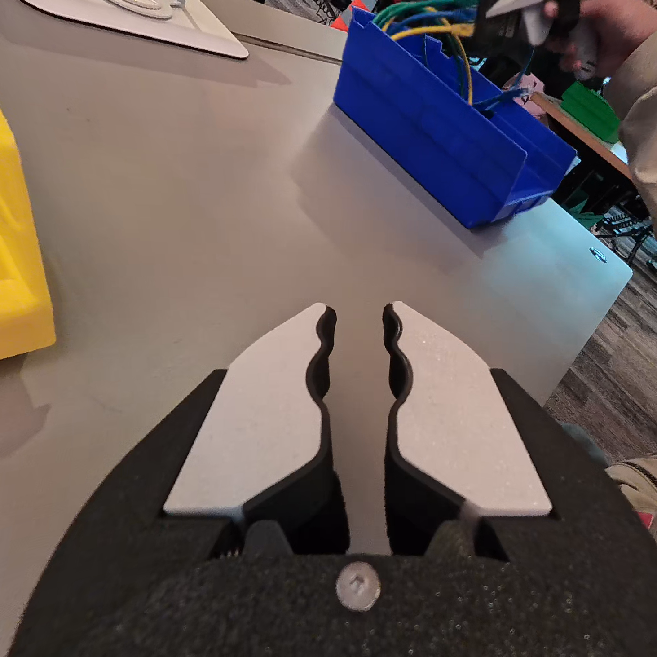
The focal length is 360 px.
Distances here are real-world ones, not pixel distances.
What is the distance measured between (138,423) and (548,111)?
1917 millimetres

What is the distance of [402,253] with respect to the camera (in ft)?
1.118

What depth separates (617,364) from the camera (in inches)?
69.75

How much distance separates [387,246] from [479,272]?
113 mm

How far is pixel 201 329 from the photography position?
0.700ft

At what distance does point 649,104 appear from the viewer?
364 mm

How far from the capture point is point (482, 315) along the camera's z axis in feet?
1.073

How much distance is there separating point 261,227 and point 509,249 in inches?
12.67

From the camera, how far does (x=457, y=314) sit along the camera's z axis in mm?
314

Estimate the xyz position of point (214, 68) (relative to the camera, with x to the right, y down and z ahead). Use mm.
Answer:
(-124, -293, 426)

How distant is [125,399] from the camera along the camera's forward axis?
0.580ft

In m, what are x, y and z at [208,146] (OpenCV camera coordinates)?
(-0.101, -0.158, 0.326)

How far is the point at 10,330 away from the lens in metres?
0.138

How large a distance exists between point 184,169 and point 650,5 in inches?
21.30

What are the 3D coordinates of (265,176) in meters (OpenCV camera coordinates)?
(-0.054, -0.136, 0.332)

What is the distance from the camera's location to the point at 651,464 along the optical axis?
27.8cm

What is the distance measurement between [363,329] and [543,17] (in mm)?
459
